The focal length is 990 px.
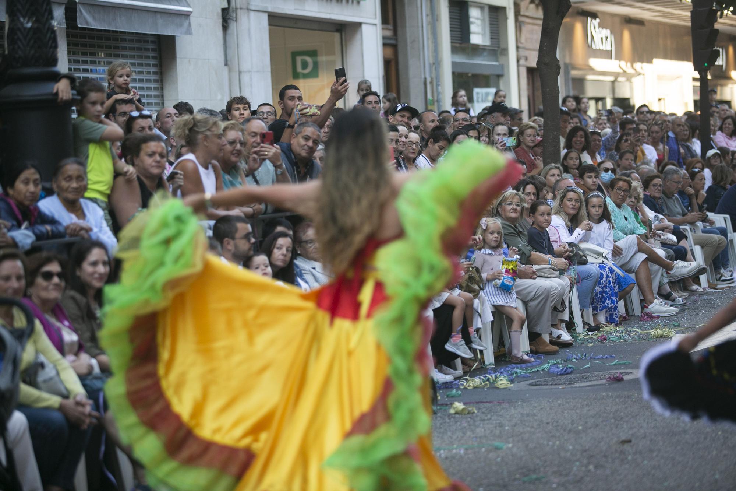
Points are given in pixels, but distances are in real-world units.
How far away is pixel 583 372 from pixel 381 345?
4.92 m

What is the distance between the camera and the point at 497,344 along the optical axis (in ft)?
31.8

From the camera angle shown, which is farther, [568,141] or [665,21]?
[665,21]

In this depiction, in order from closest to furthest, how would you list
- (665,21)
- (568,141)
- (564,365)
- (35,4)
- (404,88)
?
1. (35,4)
2. (564,365)
3. (568,141)
4. (404,88)
5. (665,21)

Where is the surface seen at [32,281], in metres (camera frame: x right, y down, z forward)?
(-1.80, 0.19, 5.32)

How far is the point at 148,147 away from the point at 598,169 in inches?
301

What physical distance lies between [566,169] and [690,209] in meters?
2.68

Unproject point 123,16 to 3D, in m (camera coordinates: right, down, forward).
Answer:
(-3.39, -3.18, 13.80)

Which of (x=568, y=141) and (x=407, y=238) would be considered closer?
(x=407, y=238)

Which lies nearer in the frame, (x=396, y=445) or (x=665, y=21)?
(x=396, y=445)

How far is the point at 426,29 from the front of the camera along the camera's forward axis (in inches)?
862

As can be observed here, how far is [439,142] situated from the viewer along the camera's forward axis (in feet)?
37.7

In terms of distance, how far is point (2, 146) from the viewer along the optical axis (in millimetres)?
6520

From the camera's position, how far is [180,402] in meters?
4.48

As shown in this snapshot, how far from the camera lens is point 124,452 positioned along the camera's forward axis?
17.9 ft

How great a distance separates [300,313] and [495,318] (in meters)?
5.40

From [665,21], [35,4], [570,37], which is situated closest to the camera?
[35,4]

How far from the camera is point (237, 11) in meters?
16.2

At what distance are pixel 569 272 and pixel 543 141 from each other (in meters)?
4.11

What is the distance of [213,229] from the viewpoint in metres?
6.88

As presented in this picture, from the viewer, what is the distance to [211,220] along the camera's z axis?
7.24 meters

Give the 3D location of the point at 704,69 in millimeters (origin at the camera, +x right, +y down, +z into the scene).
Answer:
(6058, -3176, 17922)

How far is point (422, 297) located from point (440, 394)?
413 centimetres
